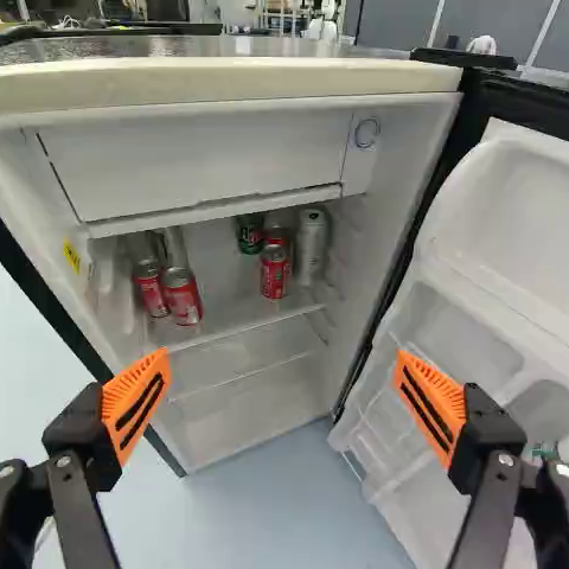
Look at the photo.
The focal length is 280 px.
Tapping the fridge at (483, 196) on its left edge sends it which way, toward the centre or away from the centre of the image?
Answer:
away from the centre
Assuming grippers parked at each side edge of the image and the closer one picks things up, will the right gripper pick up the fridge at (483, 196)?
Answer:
yes
